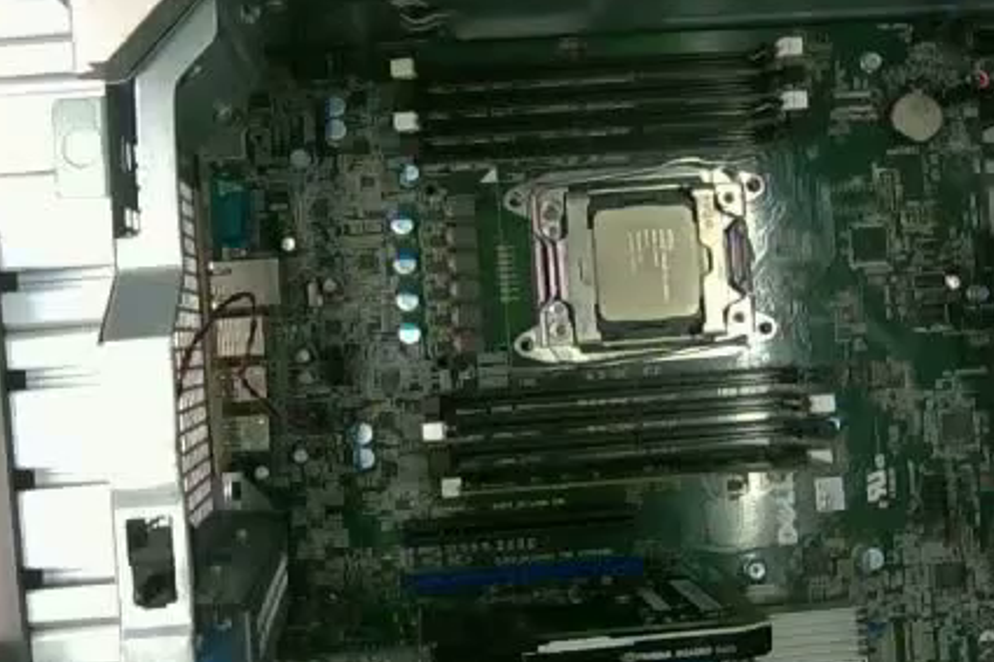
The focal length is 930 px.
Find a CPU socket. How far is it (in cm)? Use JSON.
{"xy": [639, 249], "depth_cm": 35.4}
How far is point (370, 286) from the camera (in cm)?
35.7
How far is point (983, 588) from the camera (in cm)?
36.1
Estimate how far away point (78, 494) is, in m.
0.37
